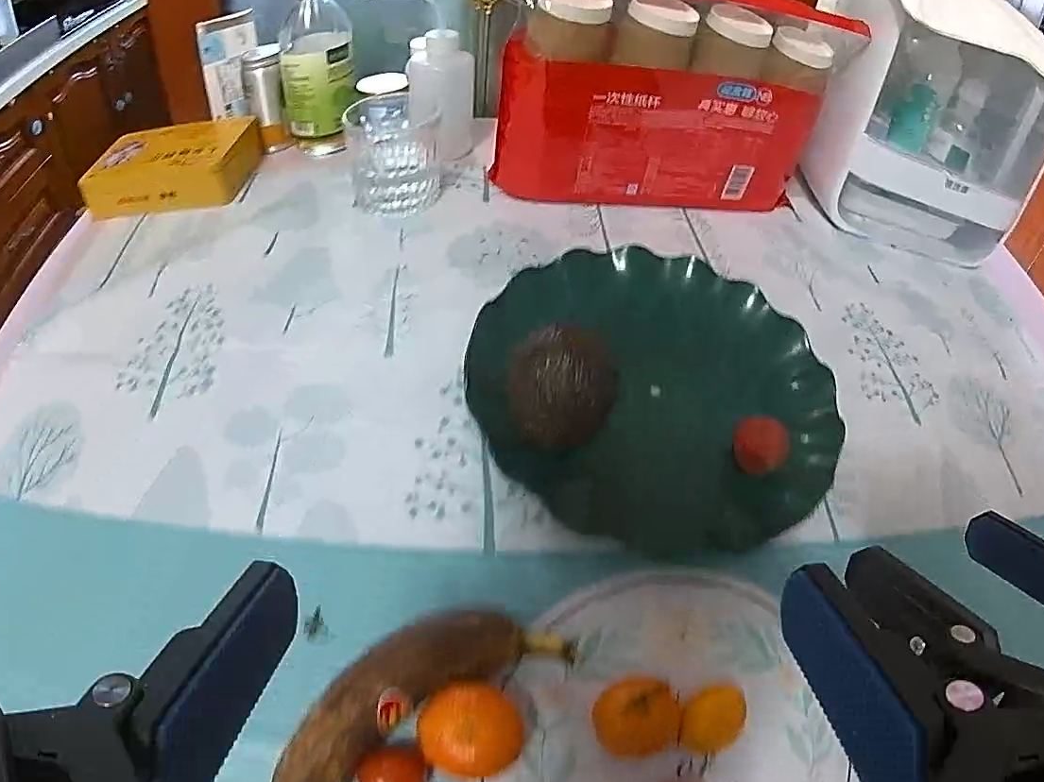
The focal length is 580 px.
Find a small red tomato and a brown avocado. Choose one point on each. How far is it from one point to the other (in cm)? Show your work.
Small red tomato: pixel (759, 442), depth ≈ 31.8 cm
Brown avocado: pixel (560, 385), depth ≈ 30.3 cm
Offset across the image ≈ 12.0 cm
Depth offset = 31.8 - 30.3 = 1.5 cm
Distance = √(offset across the image² + depth offset²) = √(12.0² + 1.5²) = 12.1 cm
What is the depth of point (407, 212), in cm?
47.2
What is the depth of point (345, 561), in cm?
28.7
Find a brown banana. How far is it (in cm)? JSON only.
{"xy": [385, 700], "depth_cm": 21.7}
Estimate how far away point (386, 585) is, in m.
0.281
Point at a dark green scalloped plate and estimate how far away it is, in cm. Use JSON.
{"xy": [688, 322], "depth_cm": 40.3}
